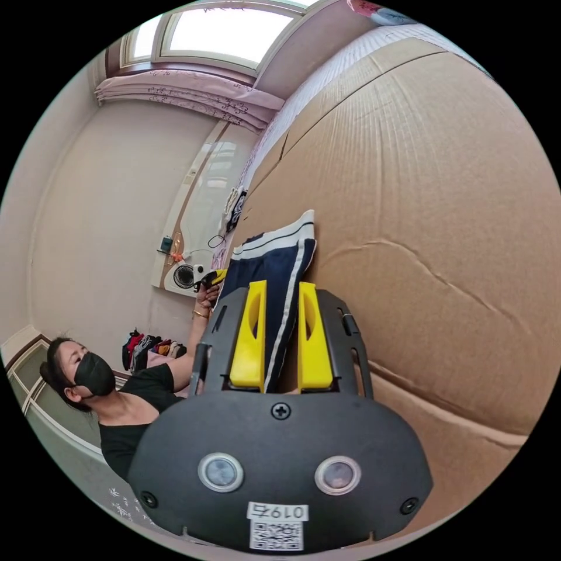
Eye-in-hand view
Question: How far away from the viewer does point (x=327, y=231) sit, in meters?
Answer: about 0.216 meters

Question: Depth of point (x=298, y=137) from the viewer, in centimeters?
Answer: about 43.0 centimeters

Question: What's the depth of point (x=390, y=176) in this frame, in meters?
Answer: about 0.129 meters

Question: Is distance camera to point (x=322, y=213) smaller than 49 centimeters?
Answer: yes

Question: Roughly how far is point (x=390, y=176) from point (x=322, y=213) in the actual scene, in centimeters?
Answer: about 11.9 centimeters

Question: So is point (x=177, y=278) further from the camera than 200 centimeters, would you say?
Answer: no

